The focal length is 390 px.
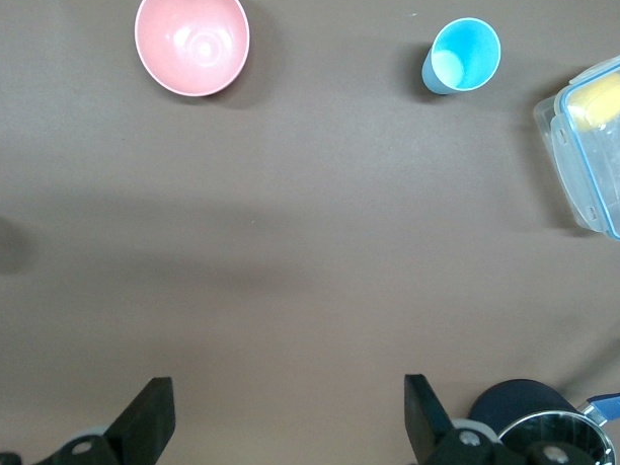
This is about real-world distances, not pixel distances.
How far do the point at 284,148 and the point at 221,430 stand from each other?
44.1cm

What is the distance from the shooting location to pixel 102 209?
55.2cm

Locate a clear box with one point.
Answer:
[583,186]

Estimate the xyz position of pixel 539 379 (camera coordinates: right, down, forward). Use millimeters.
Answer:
(349, 223, 582)

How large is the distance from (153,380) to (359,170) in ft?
1.429

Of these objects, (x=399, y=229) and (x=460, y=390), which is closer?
(x=399, y=229)

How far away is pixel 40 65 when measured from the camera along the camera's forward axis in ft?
1.711

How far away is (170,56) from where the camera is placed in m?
0.490

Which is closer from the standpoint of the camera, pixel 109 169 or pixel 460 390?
pixel 109 169

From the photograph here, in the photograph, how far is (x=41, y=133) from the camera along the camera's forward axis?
53.6 cm

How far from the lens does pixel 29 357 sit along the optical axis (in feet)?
1.945

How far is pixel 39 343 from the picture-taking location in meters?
0.589

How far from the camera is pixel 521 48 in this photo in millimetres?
505

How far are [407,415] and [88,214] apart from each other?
21.48 inches

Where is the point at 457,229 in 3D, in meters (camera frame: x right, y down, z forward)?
(0.207, -0.004, 0.546)

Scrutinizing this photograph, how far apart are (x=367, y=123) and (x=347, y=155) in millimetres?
50

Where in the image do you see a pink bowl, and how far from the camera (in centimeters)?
(194, 42), 49.7 centimeters

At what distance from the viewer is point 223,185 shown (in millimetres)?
543

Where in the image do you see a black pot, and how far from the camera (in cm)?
(527,403), 52.1 cm
